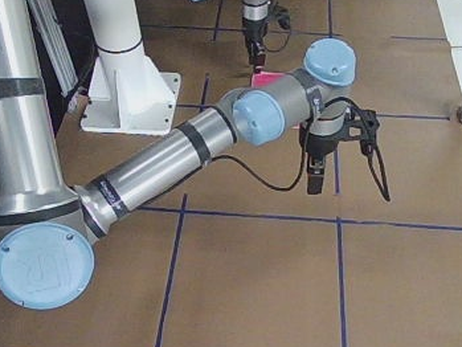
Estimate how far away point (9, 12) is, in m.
0.56
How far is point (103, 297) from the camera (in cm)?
111.8
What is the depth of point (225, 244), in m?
1.20
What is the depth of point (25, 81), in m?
0.58
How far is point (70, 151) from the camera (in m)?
1.37
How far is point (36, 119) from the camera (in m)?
0.59
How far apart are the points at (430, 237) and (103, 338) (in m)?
0.81
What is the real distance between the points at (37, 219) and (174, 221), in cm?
64.4
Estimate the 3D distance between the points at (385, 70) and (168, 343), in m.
1.11
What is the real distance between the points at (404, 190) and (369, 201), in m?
0.11
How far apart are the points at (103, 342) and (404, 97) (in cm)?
112.6
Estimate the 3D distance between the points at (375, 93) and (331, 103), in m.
0.85
